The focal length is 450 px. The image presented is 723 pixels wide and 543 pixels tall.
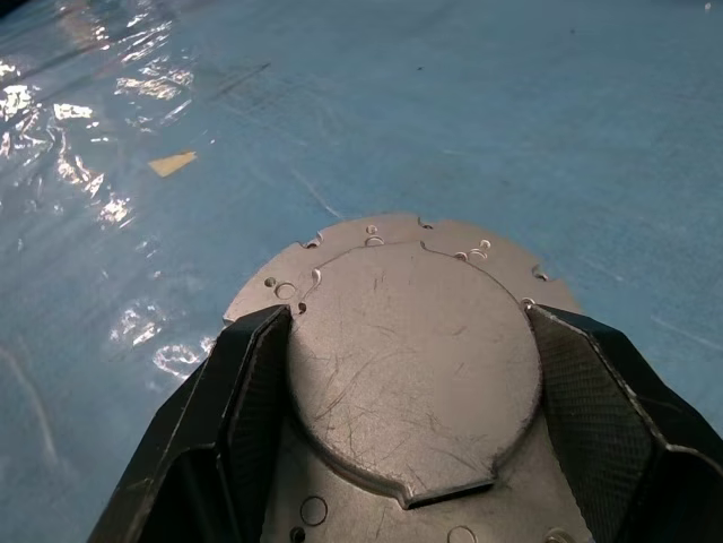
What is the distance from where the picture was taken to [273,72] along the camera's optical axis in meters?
0.306

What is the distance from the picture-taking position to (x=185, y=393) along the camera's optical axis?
2.78 inches

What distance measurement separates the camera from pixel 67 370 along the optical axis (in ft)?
0.585

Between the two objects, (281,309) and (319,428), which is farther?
(281,309)

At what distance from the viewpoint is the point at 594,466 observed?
0.237 ft

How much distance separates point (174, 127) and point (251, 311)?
228 mm

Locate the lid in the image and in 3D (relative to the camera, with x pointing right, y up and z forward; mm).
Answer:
(414,350), at (12, -16, 94)

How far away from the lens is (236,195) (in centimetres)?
22.8

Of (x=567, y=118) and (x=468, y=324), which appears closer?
(x=468, y=324)

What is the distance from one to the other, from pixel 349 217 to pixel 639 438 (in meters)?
0.149

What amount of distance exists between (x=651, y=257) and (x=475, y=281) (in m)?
0.088

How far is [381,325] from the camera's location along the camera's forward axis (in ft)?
0.321

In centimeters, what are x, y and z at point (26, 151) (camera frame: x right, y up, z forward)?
(-23.8, 9.0, 32.2)

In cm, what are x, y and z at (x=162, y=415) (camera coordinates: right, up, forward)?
(-2.9, -2.1, 6.7)

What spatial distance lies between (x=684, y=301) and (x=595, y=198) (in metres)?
0.052

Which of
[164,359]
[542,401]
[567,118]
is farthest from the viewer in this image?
[567,118]

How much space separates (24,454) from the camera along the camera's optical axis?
0.515ft

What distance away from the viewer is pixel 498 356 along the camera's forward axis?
0.092 m
